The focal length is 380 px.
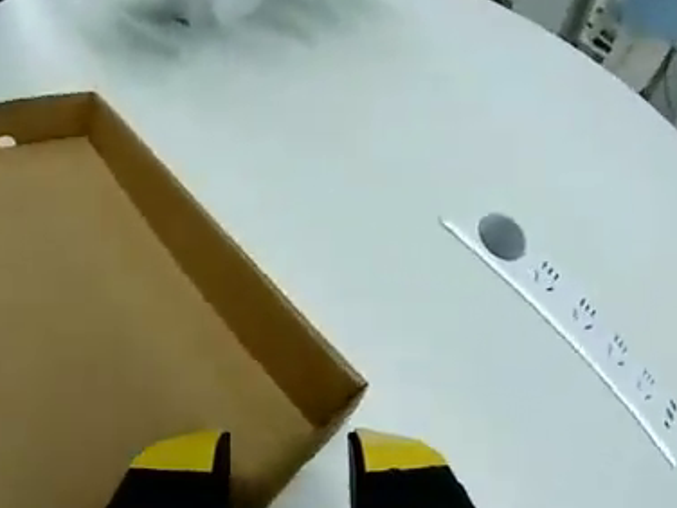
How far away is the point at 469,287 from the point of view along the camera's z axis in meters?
0.236

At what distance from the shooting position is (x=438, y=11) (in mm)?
511

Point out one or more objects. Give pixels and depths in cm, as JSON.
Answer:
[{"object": "round grommet", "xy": [499, 235], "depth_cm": 26.3}, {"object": "socket strip", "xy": [591, 355], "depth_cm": 21.7}]

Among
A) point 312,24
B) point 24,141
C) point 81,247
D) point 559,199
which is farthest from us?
point 312,24

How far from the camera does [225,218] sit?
246mm

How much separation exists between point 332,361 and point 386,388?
5.7cm

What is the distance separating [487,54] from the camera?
17.19 inches

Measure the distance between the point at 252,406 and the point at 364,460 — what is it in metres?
0.087

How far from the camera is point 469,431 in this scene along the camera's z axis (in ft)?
0.611

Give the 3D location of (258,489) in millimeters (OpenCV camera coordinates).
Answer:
(-30, 96, 131)

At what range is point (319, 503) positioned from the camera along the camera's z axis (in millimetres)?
159

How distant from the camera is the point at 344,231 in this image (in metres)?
0.250

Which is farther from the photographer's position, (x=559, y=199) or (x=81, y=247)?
(x=559, y=199)

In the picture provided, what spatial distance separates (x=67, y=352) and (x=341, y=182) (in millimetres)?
209

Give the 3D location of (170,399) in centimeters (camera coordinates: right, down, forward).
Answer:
(-7.2, 6.3, 14.5)

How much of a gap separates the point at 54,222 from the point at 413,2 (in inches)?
23.81

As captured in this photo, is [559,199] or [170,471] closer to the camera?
[170,471]

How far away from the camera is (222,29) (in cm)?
41.2
